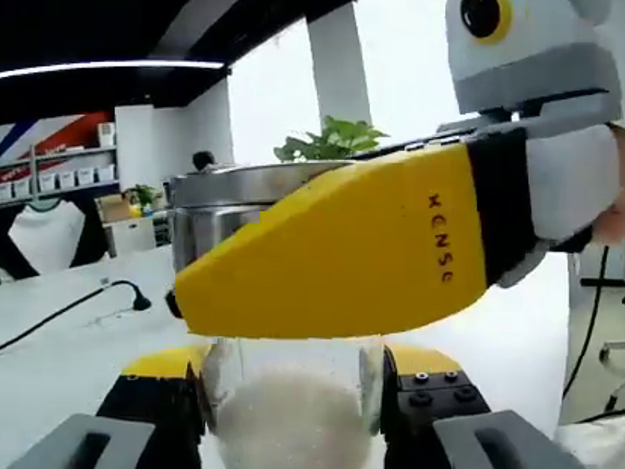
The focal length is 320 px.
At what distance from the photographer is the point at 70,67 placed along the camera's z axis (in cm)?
227.4

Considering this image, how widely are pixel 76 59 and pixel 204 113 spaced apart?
2294 millimetres

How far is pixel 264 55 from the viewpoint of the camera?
3411 mm

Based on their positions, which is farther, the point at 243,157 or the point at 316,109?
the point at 243,157

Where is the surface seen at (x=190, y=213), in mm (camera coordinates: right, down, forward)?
(-26, -4, 65)

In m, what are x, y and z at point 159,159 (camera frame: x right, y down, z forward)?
(-2.488, -1.198, 4.627)

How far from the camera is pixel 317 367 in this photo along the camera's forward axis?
74 millimetres

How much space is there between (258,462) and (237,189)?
0.081 metres

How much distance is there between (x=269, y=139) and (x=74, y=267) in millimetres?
3074

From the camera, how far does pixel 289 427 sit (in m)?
0.074

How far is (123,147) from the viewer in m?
4.195

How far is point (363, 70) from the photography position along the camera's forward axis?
249.5cm

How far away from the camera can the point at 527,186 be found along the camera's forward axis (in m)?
0.050

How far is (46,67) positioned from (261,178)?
3775mm

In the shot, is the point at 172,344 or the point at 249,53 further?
the point at 249,53

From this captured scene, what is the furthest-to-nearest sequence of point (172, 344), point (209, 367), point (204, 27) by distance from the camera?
point (204, 27) → point (172, 344) → point (209, 367)

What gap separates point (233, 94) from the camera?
4017mm

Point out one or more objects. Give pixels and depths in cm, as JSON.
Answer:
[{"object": "seasoning bottle", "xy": [292, 445], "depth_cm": 7.5}]
